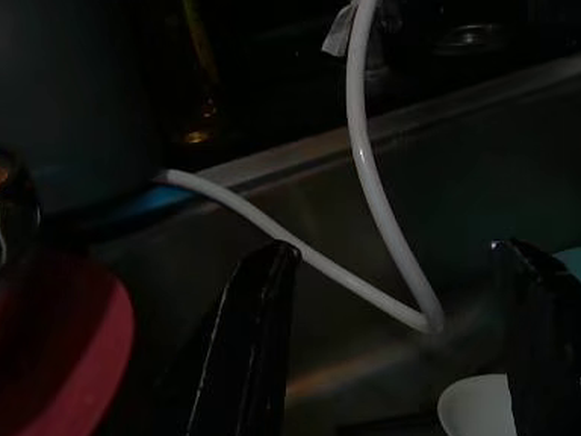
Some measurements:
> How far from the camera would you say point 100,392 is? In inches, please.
Around 8.3 in.
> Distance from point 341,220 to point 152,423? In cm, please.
Around 39.4 cm.
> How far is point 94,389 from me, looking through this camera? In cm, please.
Around 21.5 cm.
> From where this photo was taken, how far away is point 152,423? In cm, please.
Around 7.1 cm.
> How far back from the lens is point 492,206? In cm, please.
Around 49.8 cm.
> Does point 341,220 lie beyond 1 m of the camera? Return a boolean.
False
